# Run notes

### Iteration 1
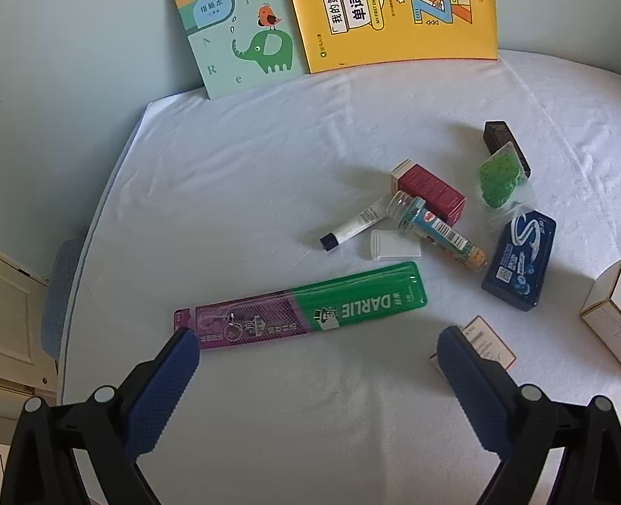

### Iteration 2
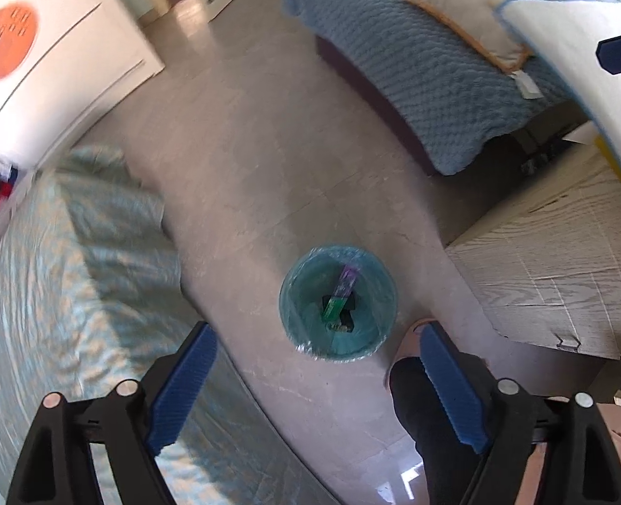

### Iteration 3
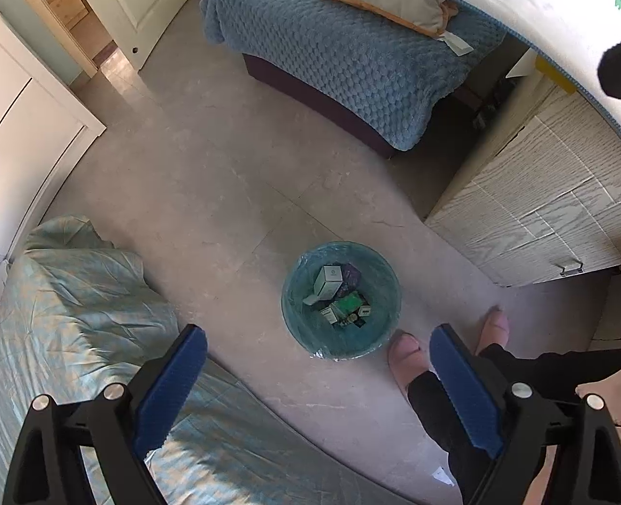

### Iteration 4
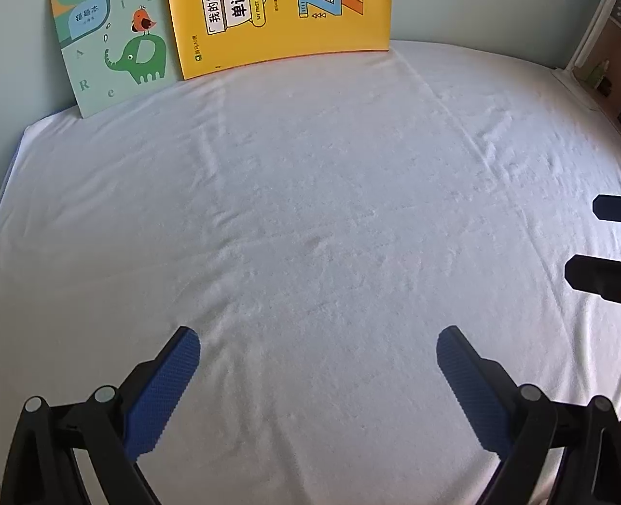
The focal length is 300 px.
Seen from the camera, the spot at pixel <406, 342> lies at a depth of 9.1 inches.
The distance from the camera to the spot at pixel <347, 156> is 11.3 inches.
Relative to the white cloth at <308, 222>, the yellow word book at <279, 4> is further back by 1.7 inches.
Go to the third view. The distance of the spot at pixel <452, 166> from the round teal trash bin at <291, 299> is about 28.5 inches.
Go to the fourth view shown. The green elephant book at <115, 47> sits 11.1 inches from the camera.
